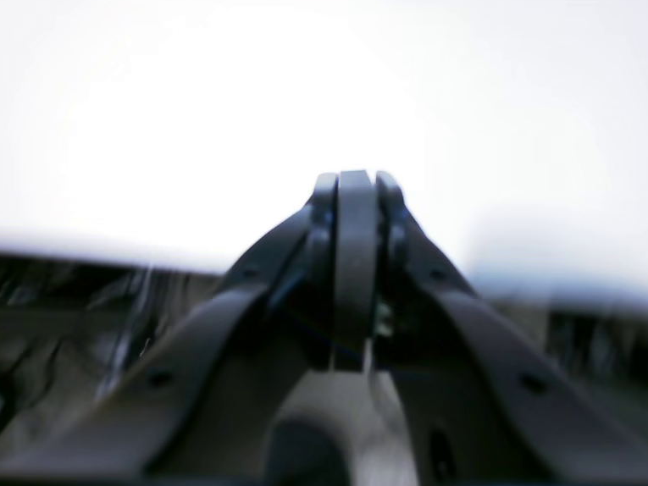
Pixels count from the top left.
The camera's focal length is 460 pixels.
the spot at 39,120 distance from lens (mm)	254
the spot at 220,118 distance from lens (mm)	216
the spot at 523,39 distance from lens (mm)	172
the spot at 359,88 distance from lens (mm)	193
the spot at 243,11 distance from lens (mm)	216
the spot at 489,396 distance from lens (mm)	61
the spot at 338,140 camera depth (mm)	195
distance from the spot at 338,140 to the spot at 220,118 (mm)	59
